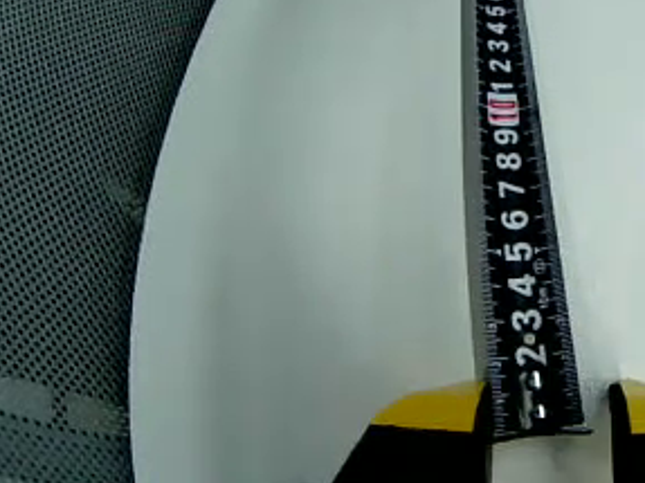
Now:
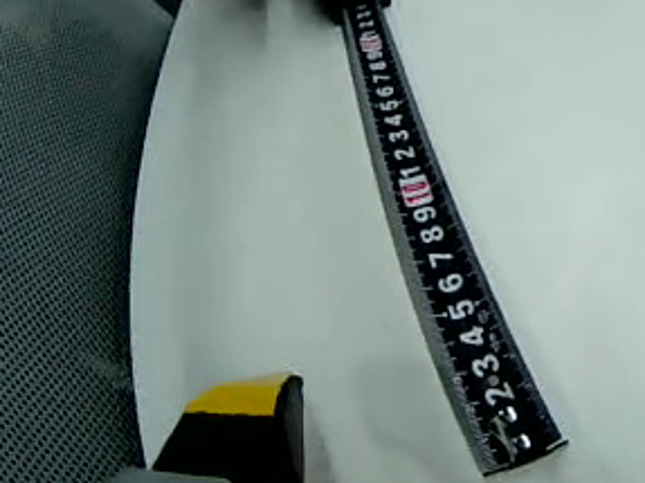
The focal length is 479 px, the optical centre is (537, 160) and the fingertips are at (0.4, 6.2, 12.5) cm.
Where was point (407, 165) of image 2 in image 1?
[501, 79]
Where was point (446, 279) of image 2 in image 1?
[510, 214]
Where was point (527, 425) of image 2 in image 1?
[550, 397]
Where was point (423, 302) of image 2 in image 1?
[479, 230]
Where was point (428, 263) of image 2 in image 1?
[496, 191]
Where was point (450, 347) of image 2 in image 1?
[495, 289]
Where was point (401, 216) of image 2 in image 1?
[480, 131]
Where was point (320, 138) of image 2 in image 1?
[411, 25]
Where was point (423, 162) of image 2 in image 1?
[518, 81]
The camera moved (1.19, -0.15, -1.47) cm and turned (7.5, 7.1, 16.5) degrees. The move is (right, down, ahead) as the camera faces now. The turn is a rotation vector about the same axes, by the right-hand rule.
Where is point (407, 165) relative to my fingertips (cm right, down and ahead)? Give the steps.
Match in image 1: (501, 79)
Lens distortion: too large to triangulate
Depth by eye ≈ 18.0 cm
Right of the camera = (x - centre x) · depth / focal length = (407 - 537) · 18.0 / 479 = -4.9 cm
Down from the camera = (y - centre y) · depth / focal length = (165 - 160) · 18.0 / 479 = 0.2 cm
From the fingertips = (right, down, depth) - fingertips = (-4.9, 0.2, 18.0) - (0.4, 6.2, 12.5) = (-5.3, -6.0, 5.5) cm
Between the fingers? no
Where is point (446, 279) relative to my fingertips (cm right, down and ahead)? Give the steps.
Match in image 1: (510, 214)
Lens distortion: too large to triangulate
Depth by eye ≈ 15.0 cm
Right of the camera ≈ -3.0 cm
Down from the camera ≈ 3.9 cm
From the fingertips = (right, down, depth) - fingertips = (-3.0, 3.9, 15.0) - (0.4, 6.2, 12.5) = (-3.4, -2.3, 2.5) cm
Between the fingers? no
